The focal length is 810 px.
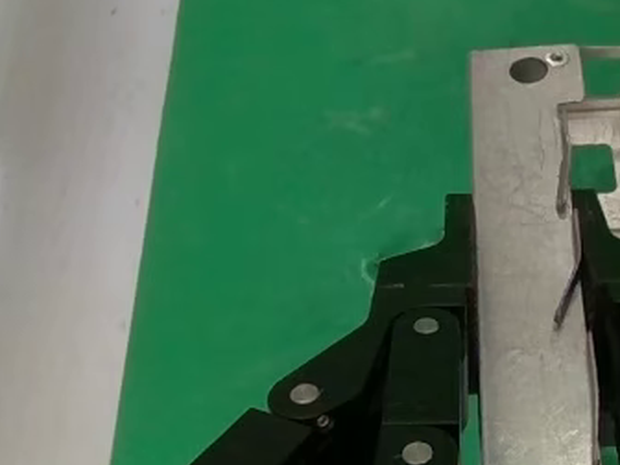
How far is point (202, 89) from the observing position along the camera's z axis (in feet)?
0.789

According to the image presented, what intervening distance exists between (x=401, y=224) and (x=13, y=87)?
0.251m

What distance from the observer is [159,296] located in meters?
0.228

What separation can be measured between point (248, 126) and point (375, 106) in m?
0.038

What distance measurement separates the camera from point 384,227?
20.1 cm

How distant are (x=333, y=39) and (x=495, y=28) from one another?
4.6 centimetres

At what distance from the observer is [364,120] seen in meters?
0.213

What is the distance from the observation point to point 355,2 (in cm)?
22.5

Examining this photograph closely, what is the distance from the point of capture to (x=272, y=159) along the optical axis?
0.730 feet

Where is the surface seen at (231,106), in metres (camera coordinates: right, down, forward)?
(-0.021, -0.036, 0.234)

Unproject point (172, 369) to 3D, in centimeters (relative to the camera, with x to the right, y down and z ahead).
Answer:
(-3.4, 3.5, 21.9)

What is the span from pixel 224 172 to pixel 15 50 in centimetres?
21.1

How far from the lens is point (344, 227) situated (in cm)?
20.7

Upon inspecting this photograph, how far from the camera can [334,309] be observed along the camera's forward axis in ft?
0.659

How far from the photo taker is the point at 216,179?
22.9 centimetres

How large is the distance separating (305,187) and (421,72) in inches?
1.69

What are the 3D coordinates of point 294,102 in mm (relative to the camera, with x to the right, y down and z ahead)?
(-3, -36, 224)
